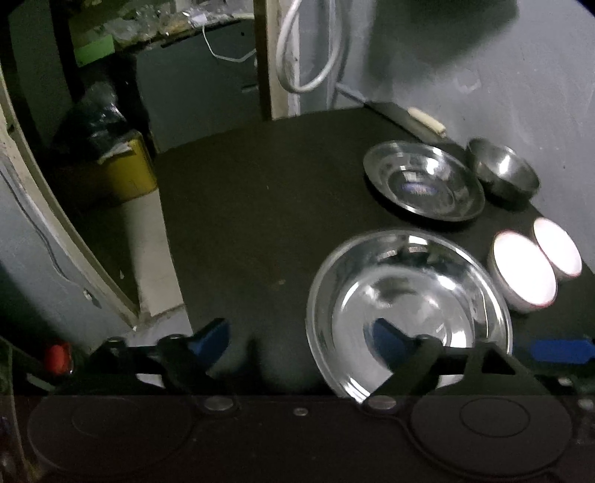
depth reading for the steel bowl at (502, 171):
12.7 inches.
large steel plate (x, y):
(409, 297)
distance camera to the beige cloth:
No beige cloth in view.
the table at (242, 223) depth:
11.2 inches.
